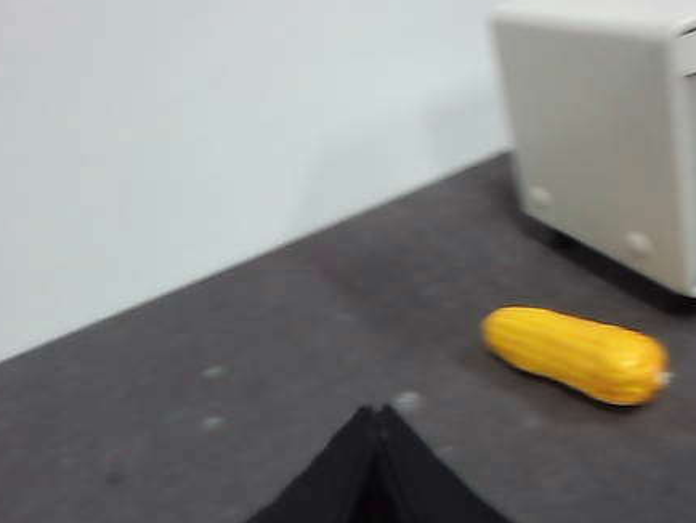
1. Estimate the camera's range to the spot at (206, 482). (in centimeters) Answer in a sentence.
Along the camera's viewing axis, the spot at (206, 482) is 49.0 cm out.
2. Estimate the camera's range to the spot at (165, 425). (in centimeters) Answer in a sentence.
Along the camera's viewing axis, the spot at (165, 425) is 56.4 cm out.
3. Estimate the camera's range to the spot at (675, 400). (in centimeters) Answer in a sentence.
Along the camera's viewing axis, the spot at (675, 400) is 42.8 cm out.
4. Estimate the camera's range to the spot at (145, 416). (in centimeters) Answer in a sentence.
Along the camera's viewing axis, the spot at (145, 416) is 58.5 cm out.
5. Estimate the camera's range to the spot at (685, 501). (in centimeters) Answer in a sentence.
Along the camera's viewing axis, the spot at (685, 501) is 36.4 cm out.
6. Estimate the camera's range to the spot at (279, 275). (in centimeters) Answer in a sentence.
Along the camera's viewing axis, the spot at (279, 275) is 74.8 cm out.
